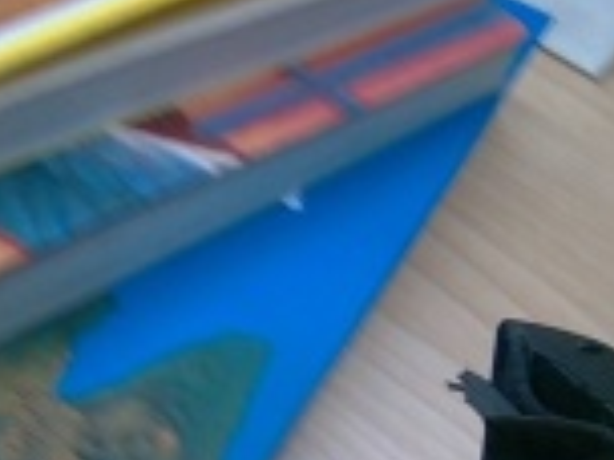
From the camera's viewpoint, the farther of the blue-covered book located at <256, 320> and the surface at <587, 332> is the surface at <587, 332>.
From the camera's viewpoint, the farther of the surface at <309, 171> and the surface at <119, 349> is the surface at <309, 171>.
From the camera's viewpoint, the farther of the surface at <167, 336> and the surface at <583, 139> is the surface at <583, 139>.
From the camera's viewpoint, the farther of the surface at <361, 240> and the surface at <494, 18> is the surface at <494, 18>.
